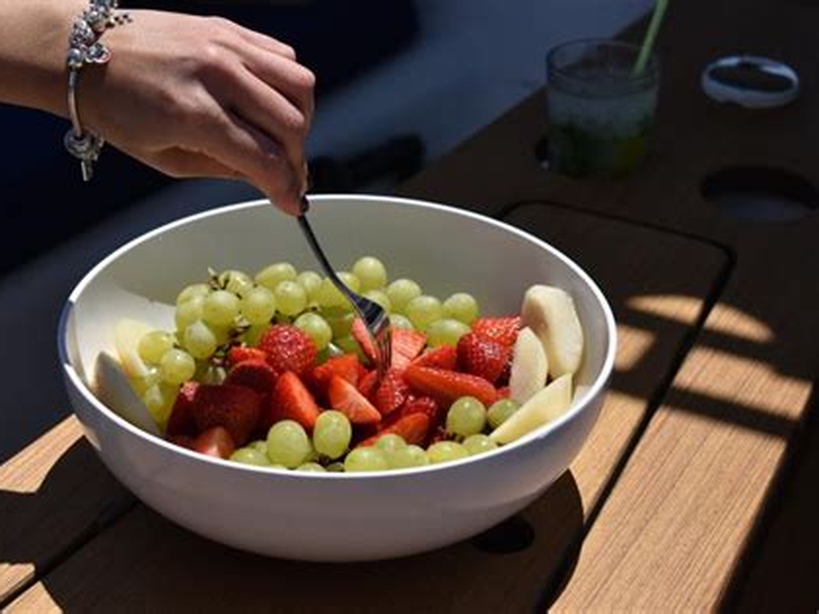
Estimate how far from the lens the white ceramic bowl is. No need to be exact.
82 centimeters.

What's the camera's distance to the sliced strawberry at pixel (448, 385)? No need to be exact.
93 centimeters.

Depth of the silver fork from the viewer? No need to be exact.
98 centimeters.

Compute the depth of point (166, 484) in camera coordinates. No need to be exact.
85 centimeters.

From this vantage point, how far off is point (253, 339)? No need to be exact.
98 centimeters.

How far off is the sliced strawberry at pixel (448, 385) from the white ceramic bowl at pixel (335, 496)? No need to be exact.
13 centimeters.

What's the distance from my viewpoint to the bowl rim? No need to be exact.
81 centimeters.

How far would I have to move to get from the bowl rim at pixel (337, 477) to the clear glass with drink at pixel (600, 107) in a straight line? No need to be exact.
53 centimeters.

